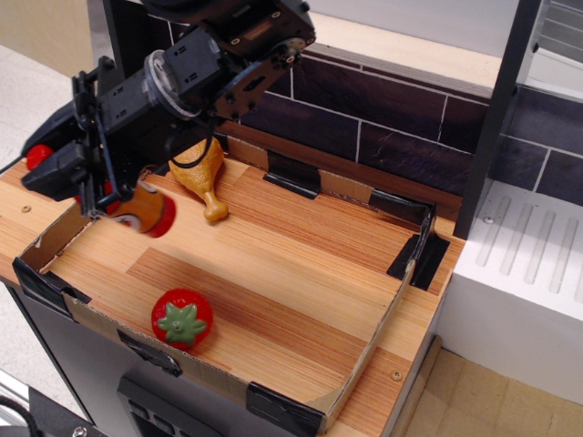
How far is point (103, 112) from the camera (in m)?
0.306
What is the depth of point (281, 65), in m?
0.278
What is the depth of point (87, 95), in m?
0.335
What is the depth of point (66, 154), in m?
0.306
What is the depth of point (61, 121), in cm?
31.8
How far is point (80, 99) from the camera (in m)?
0.321
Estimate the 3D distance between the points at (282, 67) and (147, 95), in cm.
7.3
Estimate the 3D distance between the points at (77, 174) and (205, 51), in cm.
10.1
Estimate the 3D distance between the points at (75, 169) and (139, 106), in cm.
5.2
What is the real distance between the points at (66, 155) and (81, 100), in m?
0.037
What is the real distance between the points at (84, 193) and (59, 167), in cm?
2.0
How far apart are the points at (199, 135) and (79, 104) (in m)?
0.071
